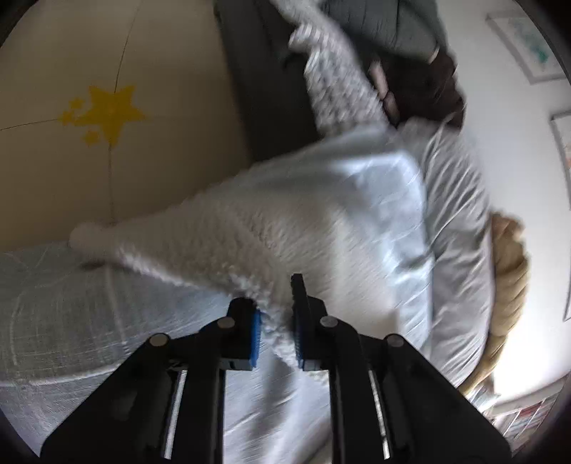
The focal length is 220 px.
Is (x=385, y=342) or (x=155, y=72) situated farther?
(x=155, y=72)

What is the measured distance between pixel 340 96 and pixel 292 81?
0.121 meters

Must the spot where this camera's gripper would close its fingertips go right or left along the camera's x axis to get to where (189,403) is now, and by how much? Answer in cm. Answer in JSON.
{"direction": "left", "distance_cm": 2.4}

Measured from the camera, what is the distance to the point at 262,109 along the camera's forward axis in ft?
1.524

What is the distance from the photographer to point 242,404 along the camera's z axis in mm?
95

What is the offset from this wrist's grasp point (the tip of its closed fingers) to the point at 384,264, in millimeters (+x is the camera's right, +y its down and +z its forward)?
(150, 18, 147)

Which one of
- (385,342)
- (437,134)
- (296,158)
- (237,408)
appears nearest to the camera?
(385,342)

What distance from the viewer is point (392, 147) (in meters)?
0.334

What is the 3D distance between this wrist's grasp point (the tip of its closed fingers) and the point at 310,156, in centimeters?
25.3

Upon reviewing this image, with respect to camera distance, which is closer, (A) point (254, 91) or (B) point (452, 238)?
(B) point (452, 238)

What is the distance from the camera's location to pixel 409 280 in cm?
33.1

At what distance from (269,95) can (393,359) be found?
0.521 m

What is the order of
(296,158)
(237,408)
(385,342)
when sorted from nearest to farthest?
(385,342) < (237,408) < (296,158)

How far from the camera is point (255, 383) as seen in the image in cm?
10.5

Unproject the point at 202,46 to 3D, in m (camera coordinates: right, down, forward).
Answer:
(-0.250, -0.595, 0.506)

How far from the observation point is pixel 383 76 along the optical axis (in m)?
0.478

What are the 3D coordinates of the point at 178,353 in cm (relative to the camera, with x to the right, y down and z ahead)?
(-3.6, 4.6, 6.3)

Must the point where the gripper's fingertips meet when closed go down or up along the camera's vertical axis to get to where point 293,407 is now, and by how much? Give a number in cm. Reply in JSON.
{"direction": "down", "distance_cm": 9.6}

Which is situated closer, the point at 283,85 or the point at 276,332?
the point at 276,332

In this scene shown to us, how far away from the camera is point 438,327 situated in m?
0.397

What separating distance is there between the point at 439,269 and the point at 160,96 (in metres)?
0.787

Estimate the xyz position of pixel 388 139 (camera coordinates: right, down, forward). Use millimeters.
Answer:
(201, -159, 339)

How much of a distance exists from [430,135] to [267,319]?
54.4 cm

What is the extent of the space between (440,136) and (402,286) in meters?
0.375

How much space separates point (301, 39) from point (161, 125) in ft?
1.154

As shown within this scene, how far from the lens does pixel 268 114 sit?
0.458 m

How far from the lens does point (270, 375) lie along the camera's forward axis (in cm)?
11.3
